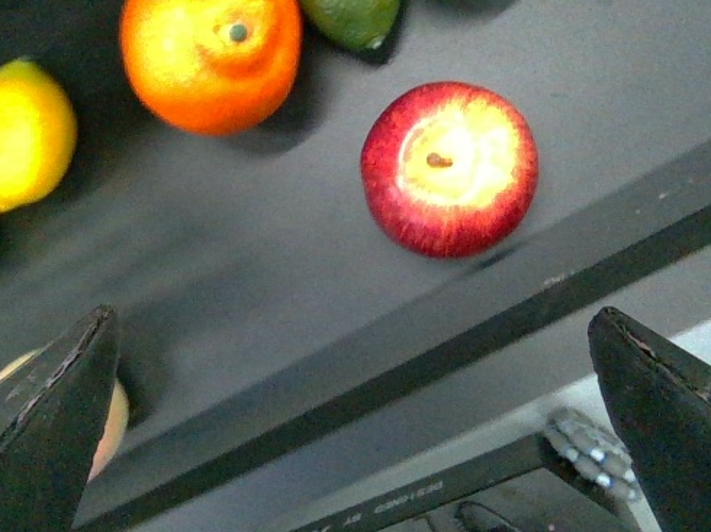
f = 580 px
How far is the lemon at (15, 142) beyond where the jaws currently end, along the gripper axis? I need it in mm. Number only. 222
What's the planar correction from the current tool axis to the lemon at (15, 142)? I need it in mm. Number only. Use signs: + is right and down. (-171, 65)
